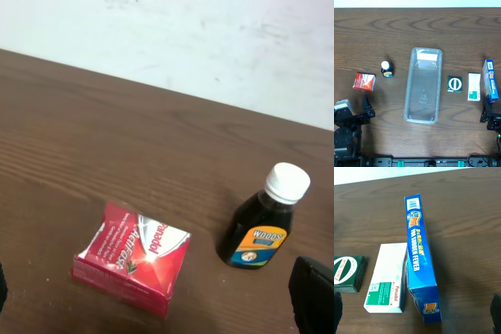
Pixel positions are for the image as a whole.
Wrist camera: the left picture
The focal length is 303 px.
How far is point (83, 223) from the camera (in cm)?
31.0
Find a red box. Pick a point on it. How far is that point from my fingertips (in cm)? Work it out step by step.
Where the fingertips would meet: at (137, 274), depth ≈ 9.5 cm
Red box: at (131, 257), depth ≈ 24.6 cm
Ahead = object depth − fingertip depth = 24.6 − 9.5 = 15.1 cm
Right of the fingertips ≈ -0.7 cm
Down from the fingertips ≈ 4.0 cm
Total distance = √(ahead² + right² + down²) = √(15.1² + (-0.7)² + 4.0²) = 15.6 cm
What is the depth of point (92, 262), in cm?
24.0
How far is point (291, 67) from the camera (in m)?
0.54
